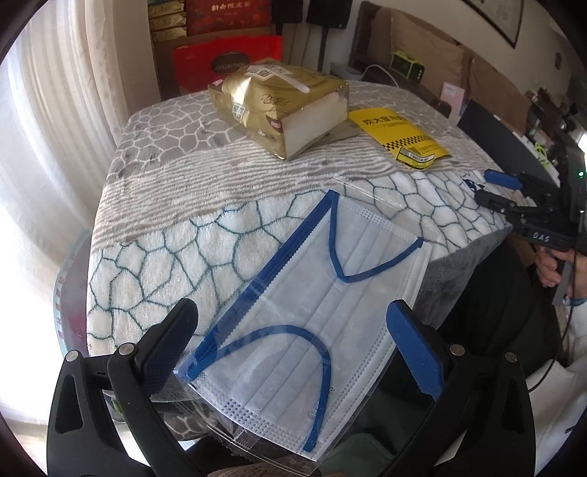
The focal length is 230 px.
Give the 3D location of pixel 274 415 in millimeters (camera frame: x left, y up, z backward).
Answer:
(9, -97, -94)

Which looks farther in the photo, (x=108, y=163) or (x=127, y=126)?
(x=108, y=163)

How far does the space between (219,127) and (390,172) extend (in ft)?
0.651

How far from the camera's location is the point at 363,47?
0.823 meters

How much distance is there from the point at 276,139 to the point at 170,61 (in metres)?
0.625

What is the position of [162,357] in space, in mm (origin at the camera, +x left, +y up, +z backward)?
(49, -46, -67)

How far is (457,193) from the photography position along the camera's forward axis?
0.201 meters

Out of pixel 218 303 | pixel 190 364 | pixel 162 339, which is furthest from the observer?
pixel 218 303

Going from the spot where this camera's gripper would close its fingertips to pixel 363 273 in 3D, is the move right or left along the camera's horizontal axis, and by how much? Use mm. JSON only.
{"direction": "right", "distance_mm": 47}

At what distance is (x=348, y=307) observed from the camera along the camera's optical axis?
129mm

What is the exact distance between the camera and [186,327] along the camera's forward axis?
0.090 metres

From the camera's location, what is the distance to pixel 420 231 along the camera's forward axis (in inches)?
6.48

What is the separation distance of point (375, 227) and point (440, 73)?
119.3cm

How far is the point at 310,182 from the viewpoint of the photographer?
18.9cm

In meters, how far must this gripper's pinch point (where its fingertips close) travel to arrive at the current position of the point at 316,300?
0.015

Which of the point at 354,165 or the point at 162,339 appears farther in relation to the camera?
the point at 354,165

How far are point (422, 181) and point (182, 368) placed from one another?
26.0 centimetres

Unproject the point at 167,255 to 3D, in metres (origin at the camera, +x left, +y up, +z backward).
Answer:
(0.089, -0.013, -0.144)

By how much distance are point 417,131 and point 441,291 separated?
0.772 ft

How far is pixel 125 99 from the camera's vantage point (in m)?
0.270

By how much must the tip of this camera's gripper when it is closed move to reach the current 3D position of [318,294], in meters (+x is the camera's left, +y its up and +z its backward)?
(-0.016, 0.000, -0.003)

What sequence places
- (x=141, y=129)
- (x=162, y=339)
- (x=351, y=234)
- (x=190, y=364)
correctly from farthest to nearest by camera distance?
(x=141, y=129) → (x=351, y=234) → (x=190, y=364) → (x=162, y=339)

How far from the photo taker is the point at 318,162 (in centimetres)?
20.6

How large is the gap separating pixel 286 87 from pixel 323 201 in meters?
0.109

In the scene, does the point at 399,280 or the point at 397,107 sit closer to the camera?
the point at 399,280

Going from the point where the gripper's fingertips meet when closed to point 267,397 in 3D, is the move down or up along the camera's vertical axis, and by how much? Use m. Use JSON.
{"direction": "down", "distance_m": 0.052}

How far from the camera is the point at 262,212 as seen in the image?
16.9 cm
